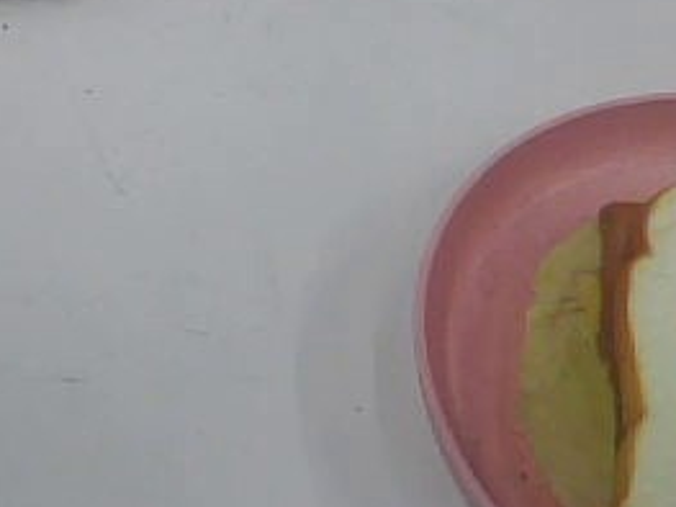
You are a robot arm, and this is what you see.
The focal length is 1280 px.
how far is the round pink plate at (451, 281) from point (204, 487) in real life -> roughly 4.0in
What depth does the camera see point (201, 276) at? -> roughly 17.4in
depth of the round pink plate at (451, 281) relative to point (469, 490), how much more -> roughly 2.2in
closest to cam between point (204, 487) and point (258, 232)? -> point (204, 487)
